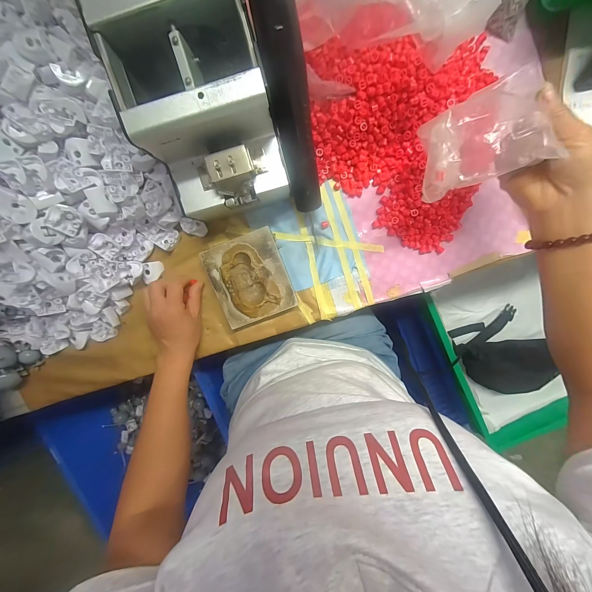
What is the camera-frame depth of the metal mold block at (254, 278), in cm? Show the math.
Opposite edges: (233, 238), (266, 318)
Actual size across the line of sight ≈ 12.1 cm
Size in pixels = √((266 − 233)² + (318 − 238)²) = 87 px
Focal length ≈ 260 px
Distance from the camera = focal length × actual size ÷ size in pixels = 260 × 12.1 ÷ 87 = 36.2 cm
